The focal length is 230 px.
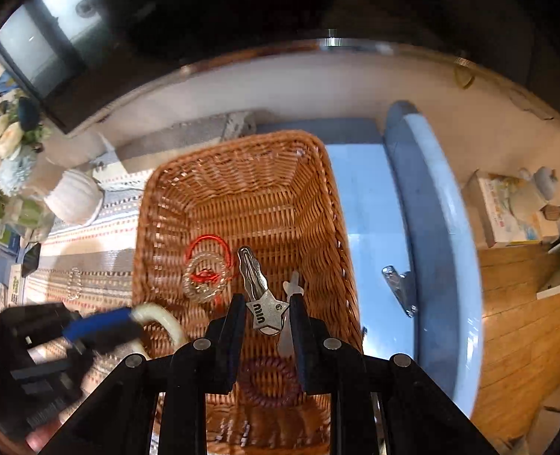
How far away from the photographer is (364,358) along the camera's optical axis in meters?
0.069

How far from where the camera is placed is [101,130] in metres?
0.286

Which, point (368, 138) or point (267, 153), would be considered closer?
point (267, 153)

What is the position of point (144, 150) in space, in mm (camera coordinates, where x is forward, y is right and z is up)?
(319, -224, 132)

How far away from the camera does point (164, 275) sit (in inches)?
8.09

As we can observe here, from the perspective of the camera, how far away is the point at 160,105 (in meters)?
0.269

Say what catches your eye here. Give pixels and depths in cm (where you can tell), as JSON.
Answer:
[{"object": "white vase", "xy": [74, 198], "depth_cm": 26.4}, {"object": "blue tray", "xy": [423, 217], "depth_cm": 18.6}, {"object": "clear bead bracelet", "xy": [204, 280]}, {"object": "white clip", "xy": [293, 284], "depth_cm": 20.6}, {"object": "basket", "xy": [311, 195], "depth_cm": 21.3}, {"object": "chain bracelet", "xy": [75, 284]}]

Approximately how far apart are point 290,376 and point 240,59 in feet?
0.845

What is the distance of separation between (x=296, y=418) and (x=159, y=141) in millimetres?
407

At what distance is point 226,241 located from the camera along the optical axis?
239 mm

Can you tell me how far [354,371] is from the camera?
6.1cm

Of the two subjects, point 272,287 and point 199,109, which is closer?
point 272,287

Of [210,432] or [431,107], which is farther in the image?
[431,107]

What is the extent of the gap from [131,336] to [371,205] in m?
0.256

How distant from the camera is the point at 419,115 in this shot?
0.187 m

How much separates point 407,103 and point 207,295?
0.297 m

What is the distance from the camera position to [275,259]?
0.737 ft

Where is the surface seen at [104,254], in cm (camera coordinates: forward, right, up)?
(28.9, -28.2, -3.9)
